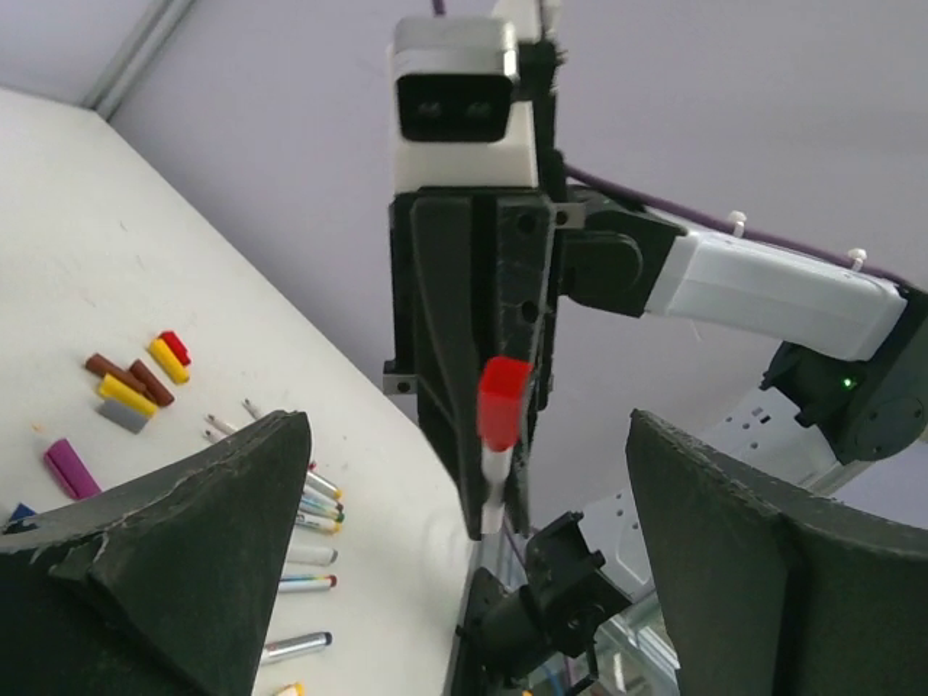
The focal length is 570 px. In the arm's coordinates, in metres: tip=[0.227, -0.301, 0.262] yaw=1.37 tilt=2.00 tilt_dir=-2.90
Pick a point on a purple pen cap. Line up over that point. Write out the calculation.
Purple pen cap: at (63, 460)
Going straight down, the gripper lands: below the image
Offset right in the image: about -0.113 m
Offset up in the image: about 0.156 m
Image right, in the arm's axes = (cos(yaw), sin(yaw)) = (cos(1.37), sin(1.37)) = (0.199, 0.980)
Image up, in the arm's axes = (-sin(yaw), cos(yaw)) = (-0.980, 0.199)
Move = offset right * image right + offset up * image up = -0.113 * (0.199, 0.980) + 0.156 * (-0.980, 0.199) = (-0.175, -0.080) m
New position = tip + move = (0.227, -0.301) + (-0.175, -0.080) = (0.052, -0.381) m
Length of the move = sqrt((-0.175)^2 + (-0.080)^2) = 0.192 m
Already lined up (within 0.02 m)? 0.192 >= 0.02, so no
